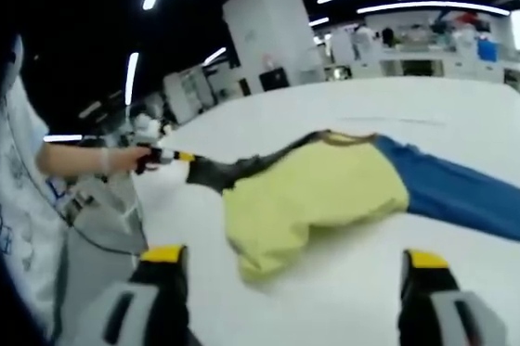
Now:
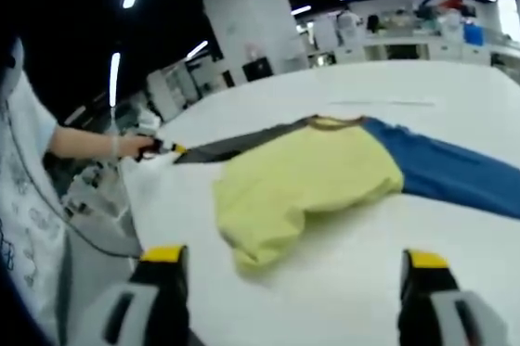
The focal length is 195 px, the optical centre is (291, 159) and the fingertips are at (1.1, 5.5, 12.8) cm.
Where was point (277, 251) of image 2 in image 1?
[280, 261]
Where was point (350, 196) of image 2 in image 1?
[355, 212]
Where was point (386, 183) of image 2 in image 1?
[392, 202]
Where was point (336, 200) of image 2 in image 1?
[341, 216]
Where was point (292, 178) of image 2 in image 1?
[300, 192]
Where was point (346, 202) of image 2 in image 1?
[351, 218]
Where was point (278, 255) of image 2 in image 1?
[281, 265]
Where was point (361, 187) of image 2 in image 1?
[367, 205]
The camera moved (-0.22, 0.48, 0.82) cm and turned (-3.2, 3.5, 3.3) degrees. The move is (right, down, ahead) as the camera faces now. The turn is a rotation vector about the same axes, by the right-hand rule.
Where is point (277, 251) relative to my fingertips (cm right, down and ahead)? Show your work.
Match in image 1: (280, 261)
Lens distortion: too large to triangulate
Depth ≈ 18.3 cm
Right of the camera ≈ -1.5 cm
Down from the camera ≈ 9.3 cm
From the fingertips = (right, down, depth) - fingertips = (-1.5, 9.3, 18.3) - (1.1, 5.5, 12.8) = (-2.6, 3.8, 5.5) cm
Is that point where the fingertips would close? no
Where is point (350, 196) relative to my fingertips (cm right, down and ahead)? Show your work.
Match in image 1: (355, 212)
Lens distortion: small
Corrected for the turn = (355, 212) rotated by (3.2, -3.5, -3.3) degrees = (344, 196)
Parallax in x = 344 - 350 = -6 px, too small to triangulate
Depth ≈ 21.0 cm
Right of the camera ≈ 6.7 cm
Down from the camera ≈ 4.1 cm
From the fingertips = (right, down, depth) - fingertips = (6.7, 4.1, 21.0) - (1.1, 5.5, 12.8) = (5.6, -1.4, 8.2) cm
Is that point where the fingertips would close? no
